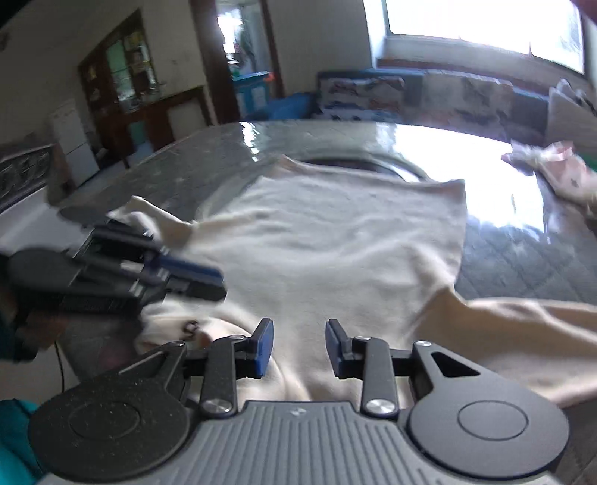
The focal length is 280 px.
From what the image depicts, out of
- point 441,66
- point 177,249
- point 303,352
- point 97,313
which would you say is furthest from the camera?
point 441,66

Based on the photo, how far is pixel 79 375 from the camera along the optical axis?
0.597 feet

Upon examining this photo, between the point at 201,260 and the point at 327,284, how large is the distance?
12.9 cm

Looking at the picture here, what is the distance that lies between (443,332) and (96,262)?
23.0cm

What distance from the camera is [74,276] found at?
4.71 inches

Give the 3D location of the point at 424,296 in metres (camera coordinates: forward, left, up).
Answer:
(0.188, -0.093, -0.029)

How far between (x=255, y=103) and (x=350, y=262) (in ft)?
12.02

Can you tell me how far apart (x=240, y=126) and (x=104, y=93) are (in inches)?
173.57

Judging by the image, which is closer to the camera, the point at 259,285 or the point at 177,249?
the point at 259,285

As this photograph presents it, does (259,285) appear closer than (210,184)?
Yes

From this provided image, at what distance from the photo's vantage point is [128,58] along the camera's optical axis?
8.035 feet

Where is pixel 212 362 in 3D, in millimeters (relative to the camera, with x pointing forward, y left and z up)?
(76, 26, -32)

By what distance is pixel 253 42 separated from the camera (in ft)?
10.61

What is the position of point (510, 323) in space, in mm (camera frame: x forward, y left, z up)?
(151, -151, -47)

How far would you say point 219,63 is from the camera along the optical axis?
223.8 centimetres

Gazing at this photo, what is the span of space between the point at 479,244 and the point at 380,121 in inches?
60.81

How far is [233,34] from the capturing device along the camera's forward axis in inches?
118.60

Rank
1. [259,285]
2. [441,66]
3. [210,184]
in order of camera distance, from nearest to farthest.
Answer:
[259,285], [210,184], [441,66]

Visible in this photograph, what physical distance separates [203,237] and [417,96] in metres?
1.78

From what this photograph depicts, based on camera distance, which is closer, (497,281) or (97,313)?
(97,313)

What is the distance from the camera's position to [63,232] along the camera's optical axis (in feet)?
0.49

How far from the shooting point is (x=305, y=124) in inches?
24.97

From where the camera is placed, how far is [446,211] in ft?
0.90
